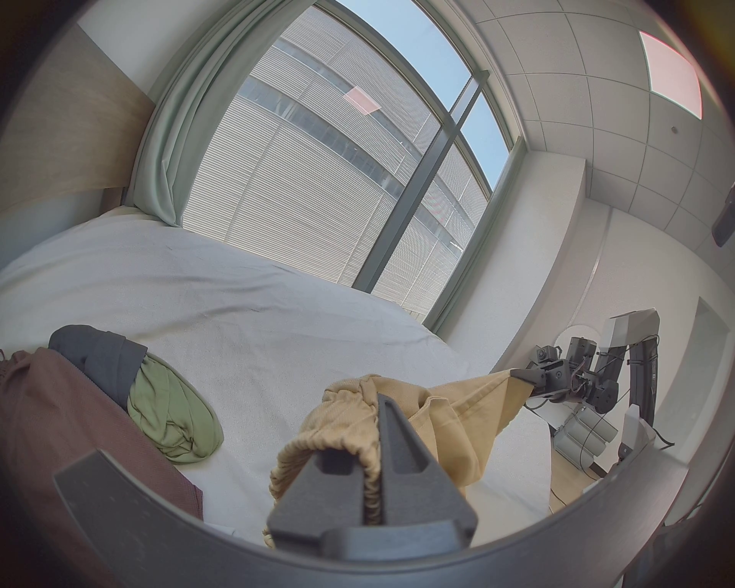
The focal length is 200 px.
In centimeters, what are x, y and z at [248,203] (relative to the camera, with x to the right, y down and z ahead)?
(-65.4, -50.2, 93.7)

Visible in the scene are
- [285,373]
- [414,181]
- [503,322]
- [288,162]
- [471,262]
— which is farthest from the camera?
[471,262]

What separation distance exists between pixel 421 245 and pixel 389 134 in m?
0.948

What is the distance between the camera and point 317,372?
41.8 cm

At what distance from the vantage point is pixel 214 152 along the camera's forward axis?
2.284 feet

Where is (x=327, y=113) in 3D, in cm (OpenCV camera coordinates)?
(-23.6, -108.7, 91.6)

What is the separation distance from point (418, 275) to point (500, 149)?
1.973 metres

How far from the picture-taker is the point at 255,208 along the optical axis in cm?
97.1

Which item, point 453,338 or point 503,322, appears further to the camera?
point 453,338

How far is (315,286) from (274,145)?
2.676ft

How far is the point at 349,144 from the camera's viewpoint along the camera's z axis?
3.564 feet

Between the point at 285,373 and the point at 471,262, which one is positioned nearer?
the point at 285,373

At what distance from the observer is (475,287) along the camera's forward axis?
1.992 m

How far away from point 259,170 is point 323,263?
2.396ft

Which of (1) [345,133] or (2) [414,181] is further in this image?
(2) [414,181]

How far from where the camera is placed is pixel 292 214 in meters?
1.107

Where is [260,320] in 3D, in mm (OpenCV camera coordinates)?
(-275, 67, 473)

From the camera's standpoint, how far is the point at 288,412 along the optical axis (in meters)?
0.284

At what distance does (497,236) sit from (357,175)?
1.679m

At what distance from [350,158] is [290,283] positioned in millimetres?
914

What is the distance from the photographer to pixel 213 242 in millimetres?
772

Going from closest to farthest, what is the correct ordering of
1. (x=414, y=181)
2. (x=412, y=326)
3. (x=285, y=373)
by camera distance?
(x=285, y=373) → (x=412, y=326) → (x=414, y=181)

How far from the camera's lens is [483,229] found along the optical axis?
1.886 m
